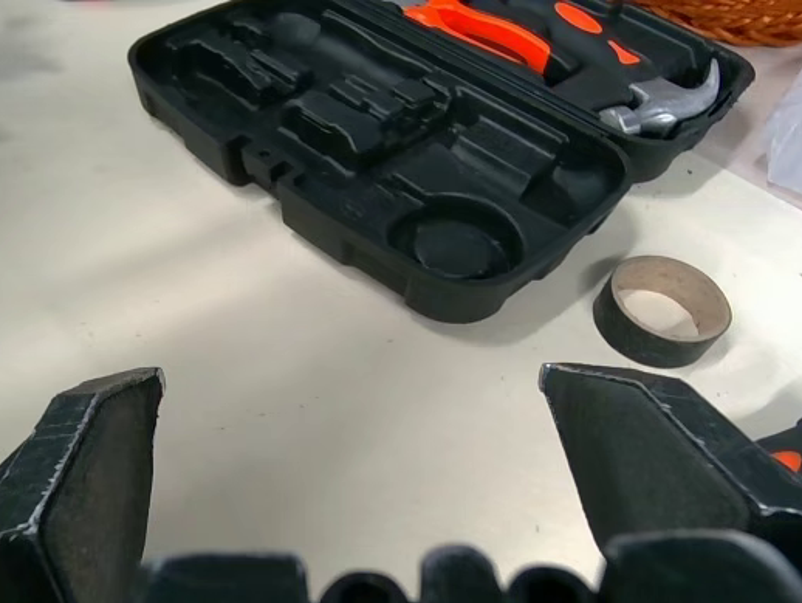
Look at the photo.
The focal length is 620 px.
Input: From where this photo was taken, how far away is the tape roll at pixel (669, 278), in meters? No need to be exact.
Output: 0.27 meters
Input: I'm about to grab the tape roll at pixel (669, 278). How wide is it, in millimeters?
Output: 47 millimeters
